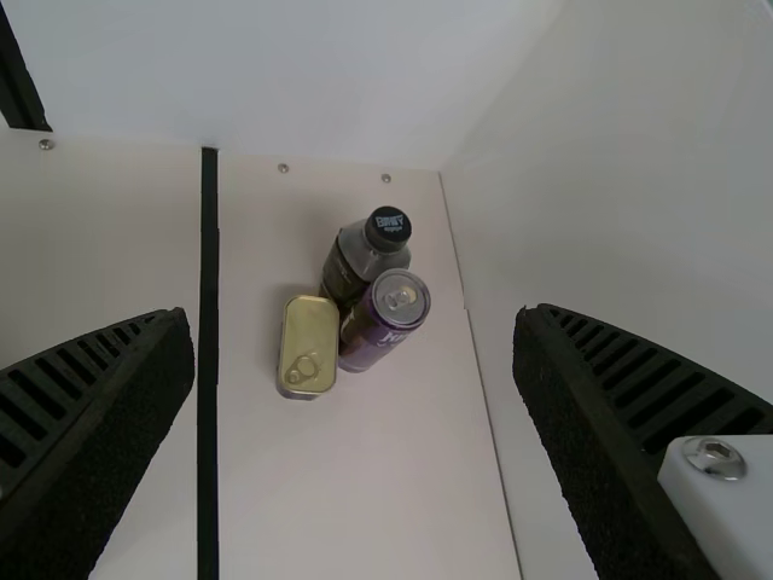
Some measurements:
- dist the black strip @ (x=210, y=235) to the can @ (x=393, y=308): 25.6 cm.
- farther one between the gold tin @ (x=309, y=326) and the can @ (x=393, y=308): The gold tin.
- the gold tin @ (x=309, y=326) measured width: 5.5 cm.
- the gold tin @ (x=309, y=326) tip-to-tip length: 10.3 cm.
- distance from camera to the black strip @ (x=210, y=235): 53.6 cm.
